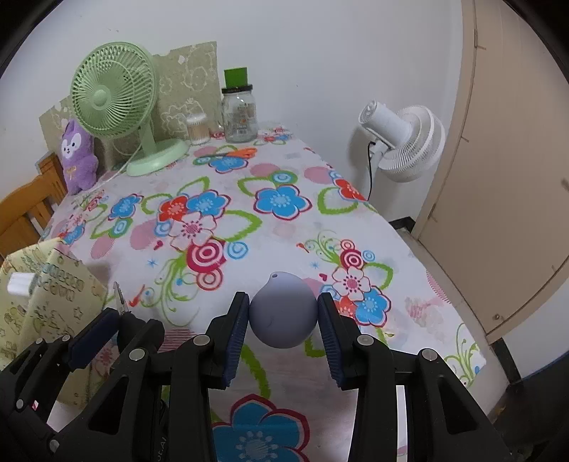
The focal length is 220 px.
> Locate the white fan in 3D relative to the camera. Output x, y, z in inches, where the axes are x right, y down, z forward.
(15.1, -12.7, 20.7)
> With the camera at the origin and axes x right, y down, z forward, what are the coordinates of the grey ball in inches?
(0.0, 1.4, 4.4)
